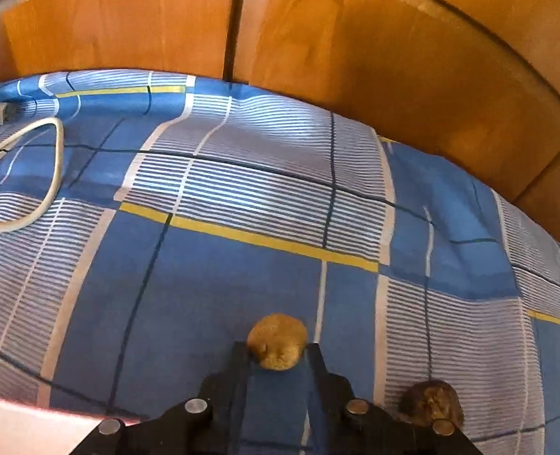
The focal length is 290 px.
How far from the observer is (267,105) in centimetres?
23.6

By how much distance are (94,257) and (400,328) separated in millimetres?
183

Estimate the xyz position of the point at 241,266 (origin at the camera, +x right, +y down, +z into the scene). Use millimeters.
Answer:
(-21, 21, 154)

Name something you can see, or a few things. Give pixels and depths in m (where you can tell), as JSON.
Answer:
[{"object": "white cord", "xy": [60, 155]}, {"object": "dark brown round fruit", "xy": [432, 401], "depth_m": 0.112}, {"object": "blue plaid bedspread", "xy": [207, 277], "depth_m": 0.146}, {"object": "small tan round fruit", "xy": [277, 340], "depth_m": 0.111}]

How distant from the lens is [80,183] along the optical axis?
0.158 meters

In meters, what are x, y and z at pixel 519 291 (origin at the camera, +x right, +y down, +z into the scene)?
(0.194, 0.041, 0.166)

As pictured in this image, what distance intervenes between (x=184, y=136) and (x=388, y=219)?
0.511ft

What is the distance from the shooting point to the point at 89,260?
13.1cm

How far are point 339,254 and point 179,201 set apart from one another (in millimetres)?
102

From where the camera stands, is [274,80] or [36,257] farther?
[274,80]

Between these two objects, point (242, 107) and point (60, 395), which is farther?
point (242, 107)

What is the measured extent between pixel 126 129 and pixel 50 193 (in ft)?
0.266

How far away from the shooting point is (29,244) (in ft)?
0.416

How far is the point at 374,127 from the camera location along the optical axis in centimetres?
26.7

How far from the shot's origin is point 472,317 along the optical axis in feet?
0.559

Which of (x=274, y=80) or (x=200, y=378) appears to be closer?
(x=200, y=378)

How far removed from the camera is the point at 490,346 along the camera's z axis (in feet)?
0.507

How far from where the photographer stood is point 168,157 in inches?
7.07
